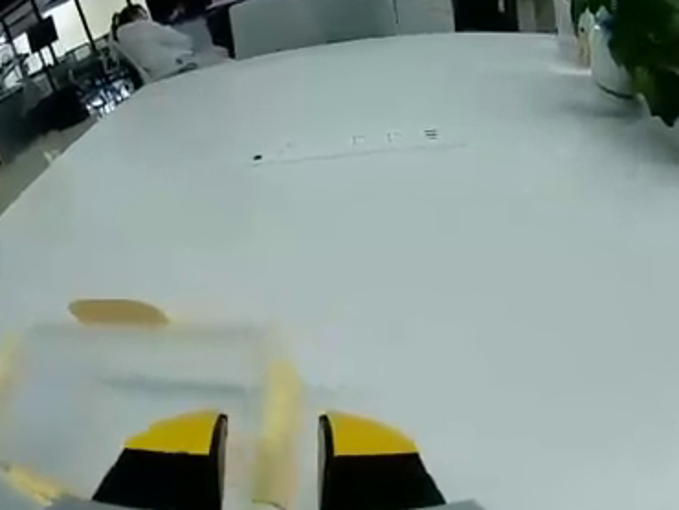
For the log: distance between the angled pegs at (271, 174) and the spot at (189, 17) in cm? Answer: Angled pegs not found.
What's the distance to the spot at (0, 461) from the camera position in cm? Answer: 17.4
